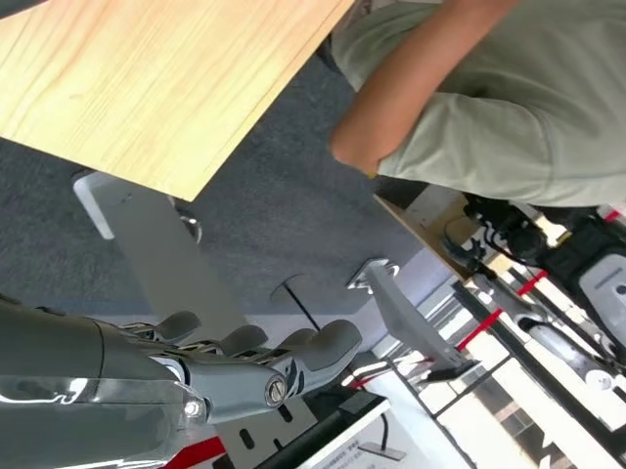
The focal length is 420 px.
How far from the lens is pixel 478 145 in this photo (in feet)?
1.391

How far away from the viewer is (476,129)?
0.420 metres

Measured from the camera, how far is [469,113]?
16.53 inches

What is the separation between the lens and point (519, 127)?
1.389ft
